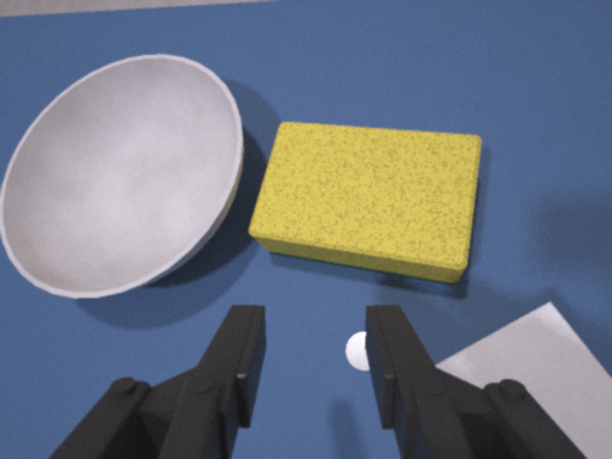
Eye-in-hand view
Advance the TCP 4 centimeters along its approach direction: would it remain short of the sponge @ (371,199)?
yes

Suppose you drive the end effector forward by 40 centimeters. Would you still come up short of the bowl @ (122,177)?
no

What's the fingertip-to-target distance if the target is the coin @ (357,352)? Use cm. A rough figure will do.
roughly 11 centimeters

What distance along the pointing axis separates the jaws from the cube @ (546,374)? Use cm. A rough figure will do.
roughly 2 centimeters

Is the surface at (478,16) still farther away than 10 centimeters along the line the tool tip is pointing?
yes

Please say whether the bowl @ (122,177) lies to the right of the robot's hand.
no

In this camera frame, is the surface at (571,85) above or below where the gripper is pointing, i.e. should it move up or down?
up

